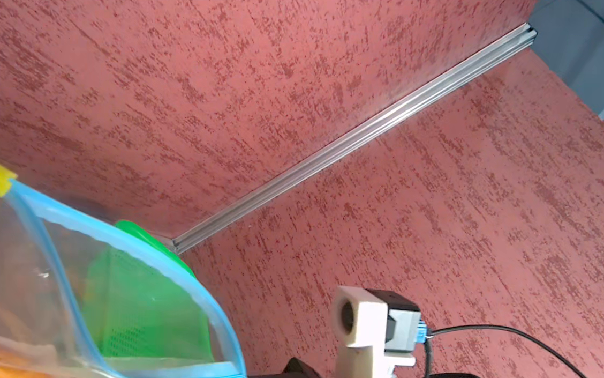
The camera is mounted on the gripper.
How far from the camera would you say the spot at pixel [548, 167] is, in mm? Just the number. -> 850
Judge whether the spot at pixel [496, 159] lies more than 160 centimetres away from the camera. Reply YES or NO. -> NO
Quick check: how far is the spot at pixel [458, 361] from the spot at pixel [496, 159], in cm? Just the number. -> 39.6
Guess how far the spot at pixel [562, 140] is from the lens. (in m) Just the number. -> 0.857
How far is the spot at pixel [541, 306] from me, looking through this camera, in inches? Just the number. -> 31.0
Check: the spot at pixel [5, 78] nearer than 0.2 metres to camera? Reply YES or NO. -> NO
